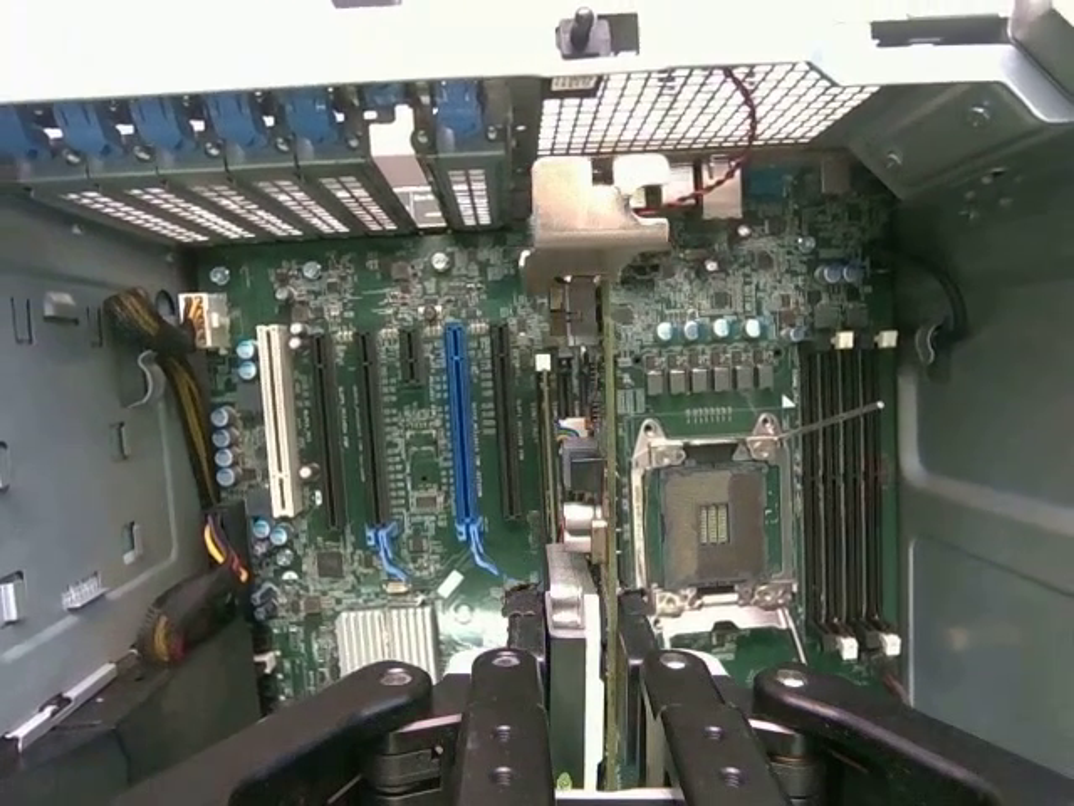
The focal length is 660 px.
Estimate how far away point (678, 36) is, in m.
0.154
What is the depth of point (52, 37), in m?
0.148
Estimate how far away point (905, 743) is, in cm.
8.7
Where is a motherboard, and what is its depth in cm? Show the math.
Pixel: (411, 429)
Edges: (217, 446), (893, 417)
Size in pixels = √((893 − 217)² + (446 − 417)²) = 677 px
Actual size ≈ 31.5 cm
Depth = focal length × actual size / size in pixels = 660 × 31.5 / 677 = 30.7 cm
